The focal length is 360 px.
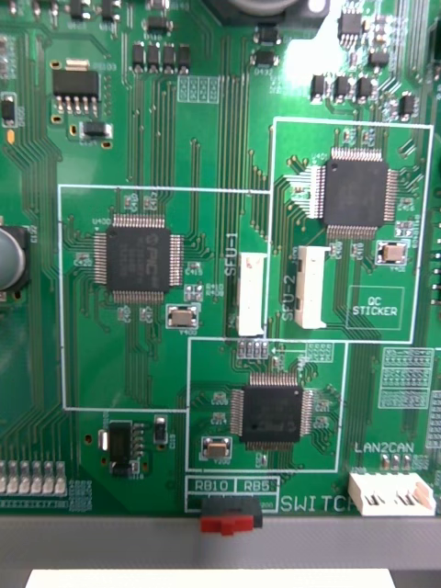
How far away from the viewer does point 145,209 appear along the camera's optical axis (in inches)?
2.23

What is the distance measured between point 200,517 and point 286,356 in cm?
2.9

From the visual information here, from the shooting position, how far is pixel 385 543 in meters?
0.065

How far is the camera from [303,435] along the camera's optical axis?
2.44 inches

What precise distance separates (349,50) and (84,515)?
0.088m

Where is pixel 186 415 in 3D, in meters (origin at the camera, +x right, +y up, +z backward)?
(-0.005, -0.020, -0.061)

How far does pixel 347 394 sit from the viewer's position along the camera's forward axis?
61mm

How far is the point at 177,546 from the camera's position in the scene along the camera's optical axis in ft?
0.210

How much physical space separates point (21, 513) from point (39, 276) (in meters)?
0.042

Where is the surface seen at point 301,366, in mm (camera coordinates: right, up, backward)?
(14, -12, -60)

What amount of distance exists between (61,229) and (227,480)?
0.166 ft

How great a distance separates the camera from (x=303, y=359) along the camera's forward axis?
60 millimetres

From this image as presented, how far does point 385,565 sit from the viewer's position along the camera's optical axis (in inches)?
2.60

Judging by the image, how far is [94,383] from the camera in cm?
6.0

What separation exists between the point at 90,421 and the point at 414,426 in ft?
0.183

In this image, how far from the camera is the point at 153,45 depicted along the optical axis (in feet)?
0.175

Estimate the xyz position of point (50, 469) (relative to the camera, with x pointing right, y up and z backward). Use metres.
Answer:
(-0.028, -0.030, -0.061)

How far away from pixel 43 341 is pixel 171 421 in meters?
0.025
